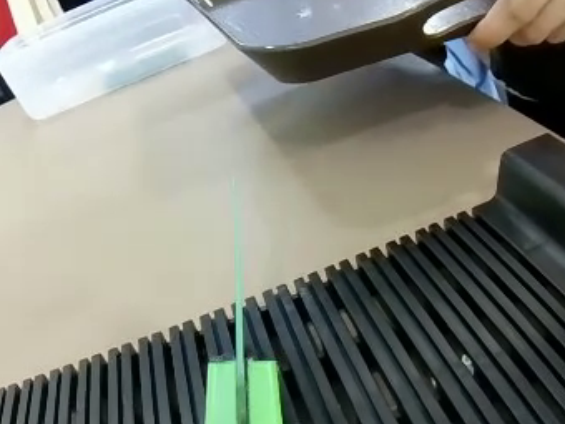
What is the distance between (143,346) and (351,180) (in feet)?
0.589

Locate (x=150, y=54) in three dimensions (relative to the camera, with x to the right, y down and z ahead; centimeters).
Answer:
(-17.1, -20.8, 75.6)

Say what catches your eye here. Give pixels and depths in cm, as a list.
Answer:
- board (238, 270): 33.1 cm

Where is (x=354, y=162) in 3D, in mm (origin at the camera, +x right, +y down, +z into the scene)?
(49, -34, 405)

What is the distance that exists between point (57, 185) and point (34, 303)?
19.7 centimetres

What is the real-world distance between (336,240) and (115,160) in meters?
0.289

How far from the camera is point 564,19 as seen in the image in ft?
0.996

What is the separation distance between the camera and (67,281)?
377mm

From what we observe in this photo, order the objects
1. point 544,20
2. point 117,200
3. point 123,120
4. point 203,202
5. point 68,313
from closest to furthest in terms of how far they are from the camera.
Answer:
point 544,20 < point 68,313 < point 203,202 < point 117,200 < point 123,120

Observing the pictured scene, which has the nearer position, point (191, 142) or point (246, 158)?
point (246, 158)

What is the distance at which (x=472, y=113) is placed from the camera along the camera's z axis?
1.373 feet

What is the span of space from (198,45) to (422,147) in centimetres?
46.6

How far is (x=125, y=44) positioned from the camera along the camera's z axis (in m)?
0.736

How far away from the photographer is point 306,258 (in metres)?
0.327

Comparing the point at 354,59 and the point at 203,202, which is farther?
the point at 203,202

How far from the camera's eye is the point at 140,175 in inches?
19.56

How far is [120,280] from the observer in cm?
36.1

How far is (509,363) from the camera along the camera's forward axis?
20.3 cm
